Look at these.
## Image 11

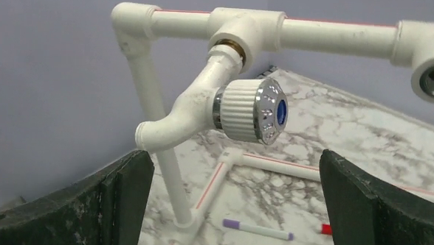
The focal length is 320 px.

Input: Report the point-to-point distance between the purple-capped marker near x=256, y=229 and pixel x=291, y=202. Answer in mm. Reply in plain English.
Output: That's roughly 87 millimetres.
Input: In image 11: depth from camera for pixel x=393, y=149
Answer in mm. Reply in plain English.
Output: It's 645 millimetres away.
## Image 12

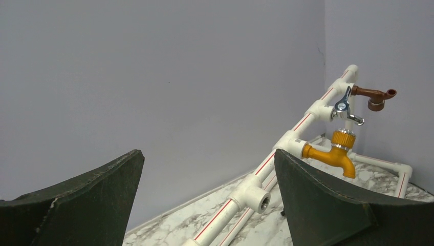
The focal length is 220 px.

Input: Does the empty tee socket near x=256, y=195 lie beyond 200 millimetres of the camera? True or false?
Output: true
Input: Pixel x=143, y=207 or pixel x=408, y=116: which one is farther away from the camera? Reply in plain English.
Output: Farther: pixel x=143, y=207
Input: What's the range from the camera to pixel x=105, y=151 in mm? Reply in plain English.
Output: I'd say 690 millimetres.
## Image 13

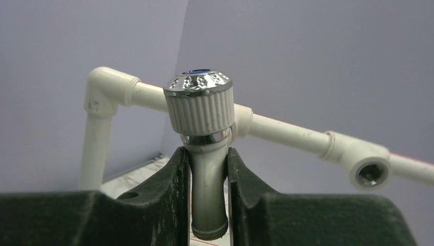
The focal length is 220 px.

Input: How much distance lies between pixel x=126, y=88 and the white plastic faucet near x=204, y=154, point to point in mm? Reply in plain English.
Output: My estimate is 133 millimetres.
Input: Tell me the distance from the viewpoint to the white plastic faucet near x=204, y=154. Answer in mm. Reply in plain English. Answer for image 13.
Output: 125 millimetres or so.
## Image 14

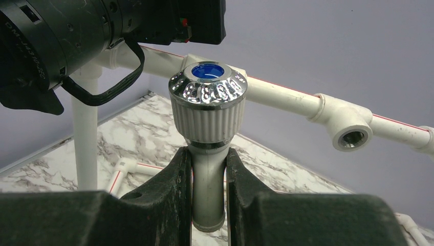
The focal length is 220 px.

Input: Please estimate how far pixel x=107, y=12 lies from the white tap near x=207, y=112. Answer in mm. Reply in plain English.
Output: Looks like 89 millimetres.
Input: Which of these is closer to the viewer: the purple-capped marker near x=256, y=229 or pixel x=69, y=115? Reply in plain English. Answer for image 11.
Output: I'd say the purple-capped marker near x=256, y=229.
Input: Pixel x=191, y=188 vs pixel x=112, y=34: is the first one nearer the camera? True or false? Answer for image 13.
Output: true
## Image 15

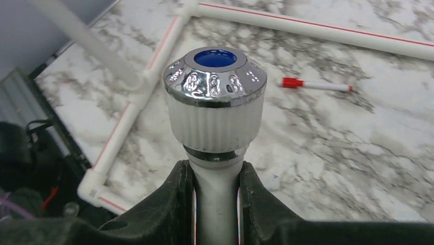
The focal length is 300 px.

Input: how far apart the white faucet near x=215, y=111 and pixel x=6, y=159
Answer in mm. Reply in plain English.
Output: Just about 430 millimetres.
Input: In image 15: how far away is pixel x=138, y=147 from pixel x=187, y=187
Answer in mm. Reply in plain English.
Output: Just about 417 millimetres.
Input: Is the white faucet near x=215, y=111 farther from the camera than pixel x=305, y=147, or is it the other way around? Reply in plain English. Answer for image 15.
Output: pixel x=305, y=147
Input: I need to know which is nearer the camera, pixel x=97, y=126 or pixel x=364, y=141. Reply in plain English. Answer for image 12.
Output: Pixel x=97, y=126, it seems.
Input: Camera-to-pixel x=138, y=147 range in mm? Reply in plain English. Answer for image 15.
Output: The depth is 509 millimetres.
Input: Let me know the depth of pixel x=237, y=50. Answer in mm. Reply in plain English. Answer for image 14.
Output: Looks like 716 millimetres.
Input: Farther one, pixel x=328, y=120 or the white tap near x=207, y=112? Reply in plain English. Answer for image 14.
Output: pixel x=328, y=120
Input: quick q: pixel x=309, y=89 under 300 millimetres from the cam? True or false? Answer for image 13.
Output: false
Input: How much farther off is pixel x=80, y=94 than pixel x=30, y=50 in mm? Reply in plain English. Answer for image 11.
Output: About 89 millimetres further away.
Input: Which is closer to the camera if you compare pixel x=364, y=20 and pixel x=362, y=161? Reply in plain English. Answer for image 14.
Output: The closer one is pixel x=364, y=20.
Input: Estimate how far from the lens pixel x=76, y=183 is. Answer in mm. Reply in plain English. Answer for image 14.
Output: Roughly 496 millimetres.
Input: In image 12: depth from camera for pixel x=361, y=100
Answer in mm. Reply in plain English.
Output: Somewhere near 833 millimetres.
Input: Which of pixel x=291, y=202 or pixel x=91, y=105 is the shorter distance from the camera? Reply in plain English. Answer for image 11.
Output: Should be pixel x=291, y=202.
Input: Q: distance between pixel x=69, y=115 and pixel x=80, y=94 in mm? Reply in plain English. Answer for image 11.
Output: About 45 millimetres.
